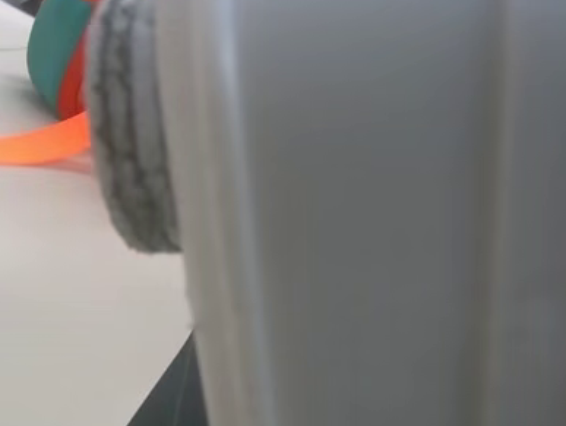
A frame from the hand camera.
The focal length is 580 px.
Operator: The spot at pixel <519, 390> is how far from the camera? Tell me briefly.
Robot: Approximately 0.059 m.
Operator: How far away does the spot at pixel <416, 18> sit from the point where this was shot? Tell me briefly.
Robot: Approximately 0.053 m.
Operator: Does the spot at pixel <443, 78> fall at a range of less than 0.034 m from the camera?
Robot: No.
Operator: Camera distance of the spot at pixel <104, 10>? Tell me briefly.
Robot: Its depth is about 0.059 m.
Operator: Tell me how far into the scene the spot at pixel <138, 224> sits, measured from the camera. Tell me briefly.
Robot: I'd estimate 0.060 m.
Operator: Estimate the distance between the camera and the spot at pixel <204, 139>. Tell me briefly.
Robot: Around 0.053 m.
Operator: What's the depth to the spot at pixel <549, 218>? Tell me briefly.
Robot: Roughly 0.055 m from the viewpoint.
